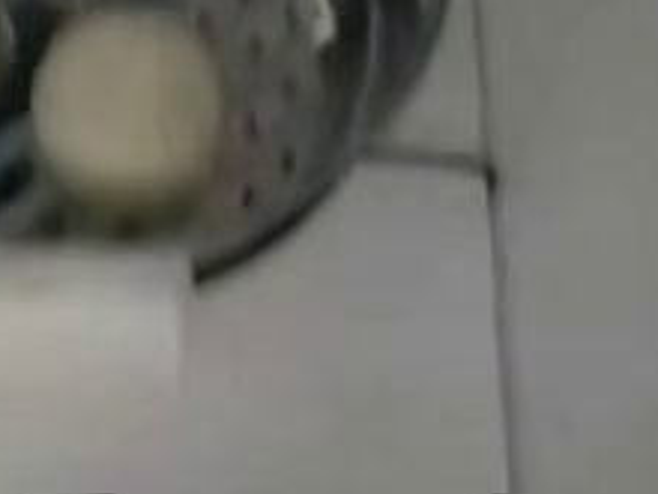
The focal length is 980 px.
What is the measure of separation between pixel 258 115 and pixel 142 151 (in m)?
0.073

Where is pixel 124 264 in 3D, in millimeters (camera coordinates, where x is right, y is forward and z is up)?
(-69, 321, -6)

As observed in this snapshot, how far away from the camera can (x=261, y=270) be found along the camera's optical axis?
0.558 metres

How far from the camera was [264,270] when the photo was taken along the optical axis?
0.559m

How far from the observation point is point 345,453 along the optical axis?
21.35 inches

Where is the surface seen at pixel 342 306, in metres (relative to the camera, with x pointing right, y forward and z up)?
(0.006, 0.568, -0.035)

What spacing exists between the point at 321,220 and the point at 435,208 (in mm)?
75

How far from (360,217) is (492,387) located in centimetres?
12.7

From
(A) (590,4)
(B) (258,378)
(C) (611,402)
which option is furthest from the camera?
(A) (590,4)

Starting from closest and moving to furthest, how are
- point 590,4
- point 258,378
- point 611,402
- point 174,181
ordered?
point 174,181 → point 258,378 → point 611,402 → point 590,4

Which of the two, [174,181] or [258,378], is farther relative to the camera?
[258,378]

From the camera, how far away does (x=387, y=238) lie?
59.1 cm

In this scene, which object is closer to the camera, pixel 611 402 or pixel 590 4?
pixel 611 402

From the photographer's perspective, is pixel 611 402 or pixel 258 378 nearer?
pixel 258 378

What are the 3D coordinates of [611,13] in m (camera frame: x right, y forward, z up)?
(0.194, 0.699, 0.161)

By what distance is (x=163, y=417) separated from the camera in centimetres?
51.5

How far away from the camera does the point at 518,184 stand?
2.075 feet

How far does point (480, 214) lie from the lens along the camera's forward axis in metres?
0.617

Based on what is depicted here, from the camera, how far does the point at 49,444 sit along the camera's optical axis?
0.491 m

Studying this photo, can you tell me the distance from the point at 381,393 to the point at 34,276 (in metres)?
0.289

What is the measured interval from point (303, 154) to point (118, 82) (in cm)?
9.6

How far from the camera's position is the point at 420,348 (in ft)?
1.891

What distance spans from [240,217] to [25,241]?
8.7 centimetres
